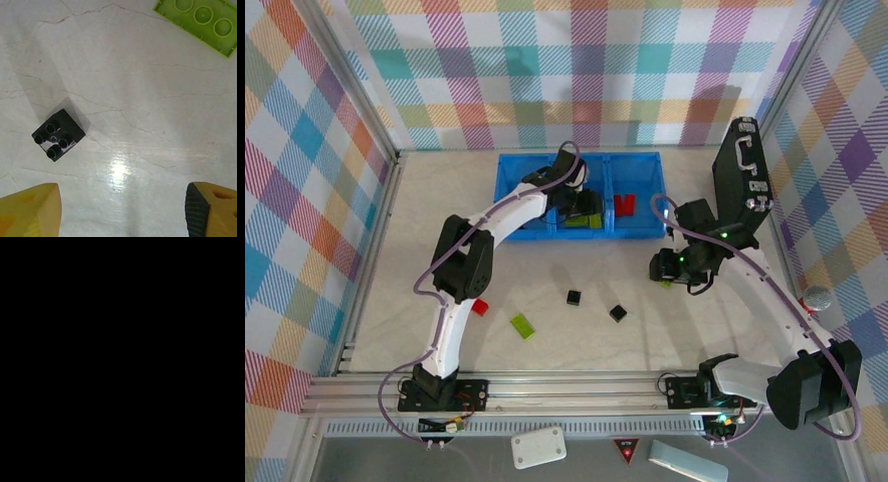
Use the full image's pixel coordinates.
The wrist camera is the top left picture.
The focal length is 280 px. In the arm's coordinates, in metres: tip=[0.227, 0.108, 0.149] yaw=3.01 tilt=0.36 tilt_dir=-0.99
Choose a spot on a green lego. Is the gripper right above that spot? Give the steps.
Green lego: at (205, 13)
Spot straight below the gripper: (164, 103)
Offset right in the picture ≈ 0.029 m
Offset up in the picture ≈ 0.068 m
Picture right, in the arm's axes = (cos(yaw), sin(yaw)) = (cos(3.01), sin(3.01)) = (-0.991, 0.131)
Picture up, in the arm's axes = (-sin(yaw), cos(yaw)) = (-0.131, -0.991)
Move = offset right * picture right + offset up * picture up = 0.029 * (-0.991, 0.131) + 0.068 * (-0.131, -0.991) = (-0.038, -0.064) m
Goal = tip + move = (0.227, 0.108) + (-0.038, -0.064) = (0.189, 0.044) m
Distance to move = sqrt((-0.038)^2 + (-0.064)^2) = 0.074 m
Lined up (within 0.02 m)? 0.074 >= 0.02, so no
